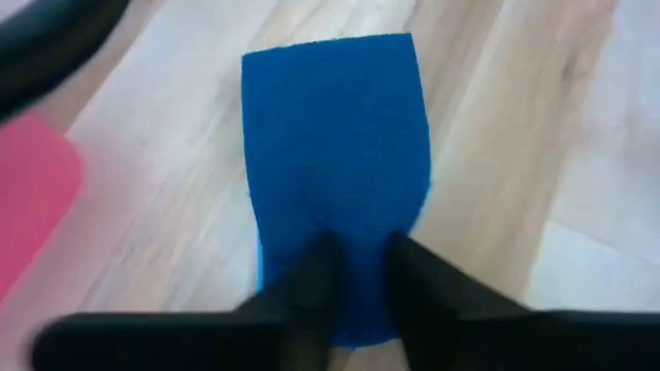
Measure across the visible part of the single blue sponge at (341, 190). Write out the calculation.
True size ≈ 9.3 cm
Edge pixels: (326, 41), (357, 346)
Size in pixels = √((357 − 326)² + (346 − 41)²) = 307 px
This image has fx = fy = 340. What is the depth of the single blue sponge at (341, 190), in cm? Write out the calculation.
Depth = focal length × true size / size in pixels = 340 × 9.3 / 307 = 10.3 cm
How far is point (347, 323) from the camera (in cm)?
9.3
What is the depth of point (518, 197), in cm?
10.2
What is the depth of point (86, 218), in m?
0.105
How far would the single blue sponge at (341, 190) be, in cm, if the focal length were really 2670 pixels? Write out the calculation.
Depth = focal length × true size / size in pixels = 2670 × 9.3 / 307 = 80.9 cm
